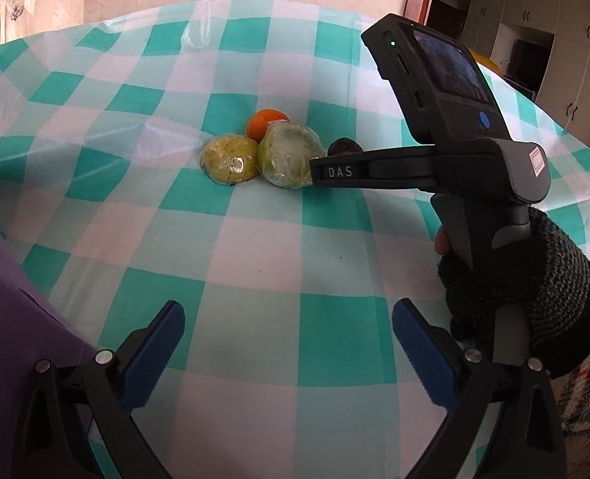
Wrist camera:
What's the depth of pixel <200, 29> in this frame in inches? Digits only. 8.8
What's the z-distance of pixel <258, 179> from the camera in inches? Digits only. 8.6
please estimate depth for pixel <165, 401>
(in inches) Digits only. 3.8
Estimate how far from the lens pixel <341, 120> is. (in inches) Digits only. 10.2
What's the distance to pixel <156, 187> from the camera position in inches? Digits only. 7.7
I'm trying to figure out if pixel <406, 390> or pixel <244, 212> is closer to the camera. Which? pixel <406, 390>
